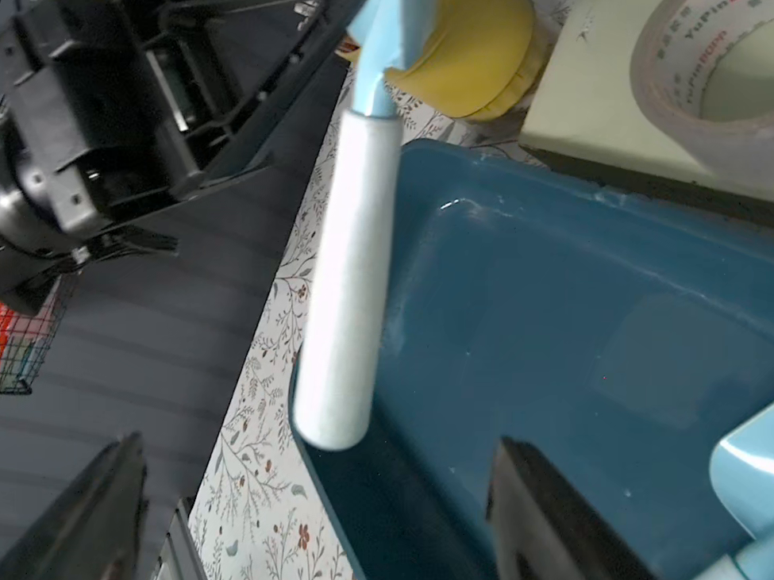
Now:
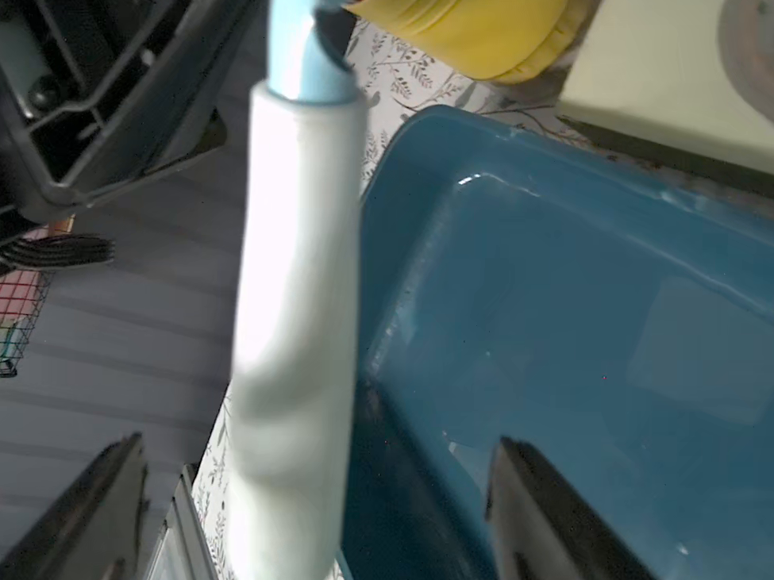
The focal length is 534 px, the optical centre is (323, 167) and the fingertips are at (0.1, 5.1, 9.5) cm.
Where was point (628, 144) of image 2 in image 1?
[576, 167]
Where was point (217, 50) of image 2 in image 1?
[295, 96]
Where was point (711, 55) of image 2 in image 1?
[627, 90]
